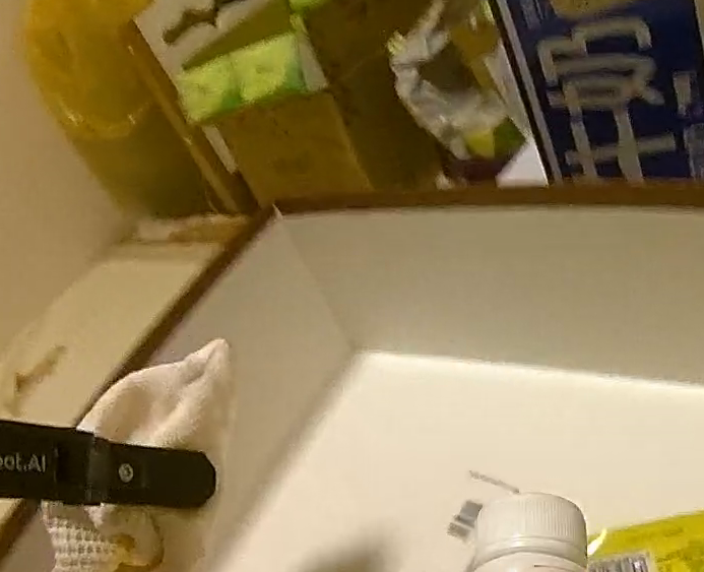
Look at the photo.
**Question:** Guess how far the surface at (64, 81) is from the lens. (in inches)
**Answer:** 56.6 inches

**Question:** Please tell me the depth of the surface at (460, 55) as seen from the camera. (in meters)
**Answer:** 1.154 meters

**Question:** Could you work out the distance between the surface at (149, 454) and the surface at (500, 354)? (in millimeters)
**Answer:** 237 millimeters

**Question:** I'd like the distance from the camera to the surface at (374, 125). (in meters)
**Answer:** 1.215 meters

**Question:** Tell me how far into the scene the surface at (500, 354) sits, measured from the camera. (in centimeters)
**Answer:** 40.1 centimeters

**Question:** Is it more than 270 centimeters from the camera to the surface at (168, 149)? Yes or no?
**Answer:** No

